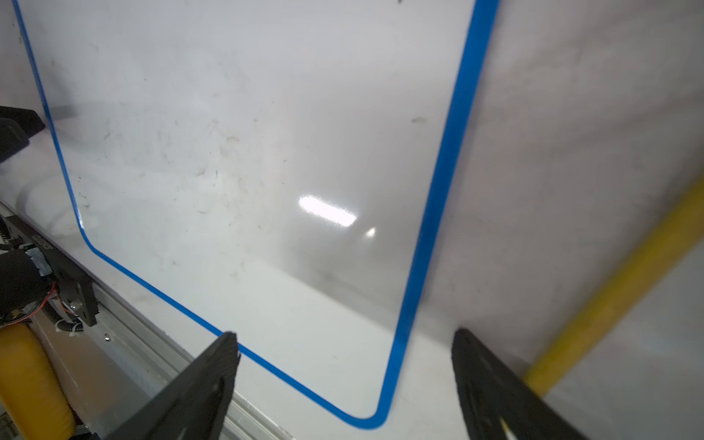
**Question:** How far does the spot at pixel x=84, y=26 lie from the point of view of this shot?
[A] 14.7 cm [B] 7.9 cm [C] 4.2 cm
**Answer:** A

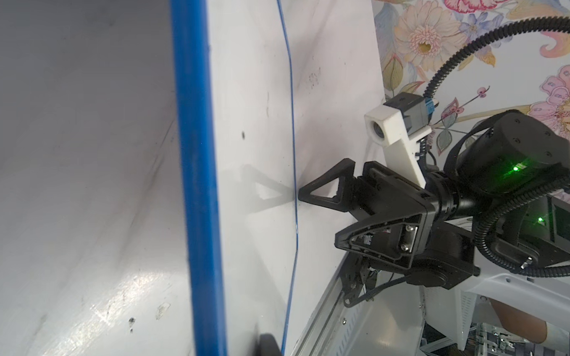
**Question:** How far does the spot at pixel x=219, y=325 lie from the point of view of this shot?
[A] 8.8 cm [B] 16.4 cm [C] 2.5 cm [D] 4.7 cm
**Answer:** D

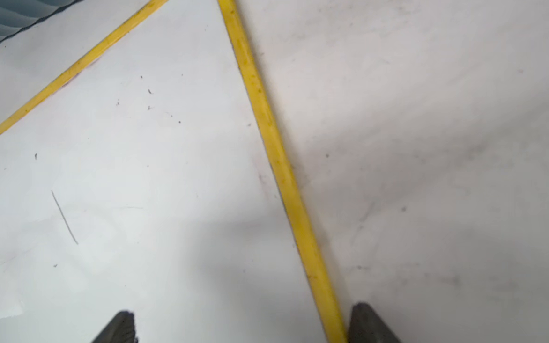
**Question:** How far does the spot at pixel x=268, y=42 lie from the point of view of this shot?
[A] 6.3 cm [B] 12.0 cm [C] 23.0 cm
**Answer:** B

